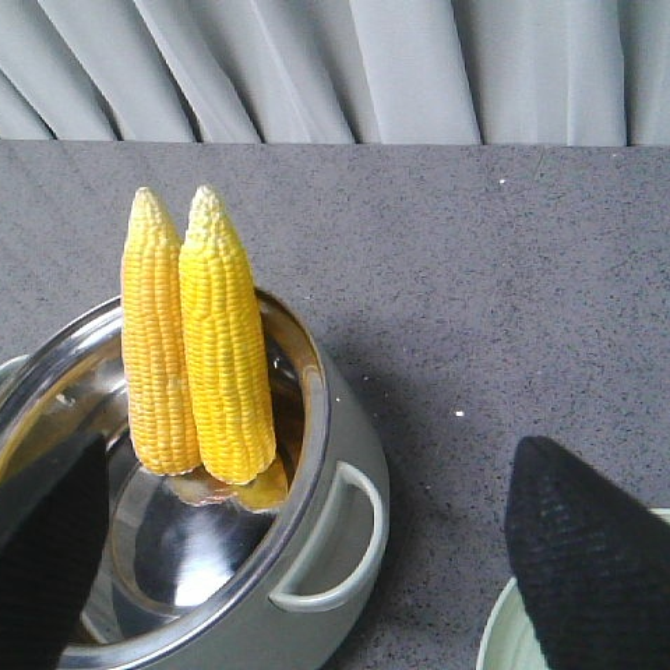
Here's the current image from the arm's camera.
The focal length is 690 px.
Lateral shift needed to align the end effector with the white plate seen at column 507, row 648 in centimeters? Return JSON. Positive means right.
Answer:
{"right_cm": 10.2}
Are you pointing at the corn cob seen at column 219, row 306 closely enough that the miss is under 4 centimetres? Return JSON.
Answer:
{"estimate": false}
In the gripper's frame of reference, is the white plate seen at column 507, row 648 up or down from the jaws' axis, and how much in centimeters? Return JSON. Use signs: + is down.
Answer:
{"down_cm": 22.1}
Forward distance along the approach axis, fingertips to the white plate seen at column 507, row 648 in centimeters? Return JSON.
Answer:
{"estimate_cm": 17.0}
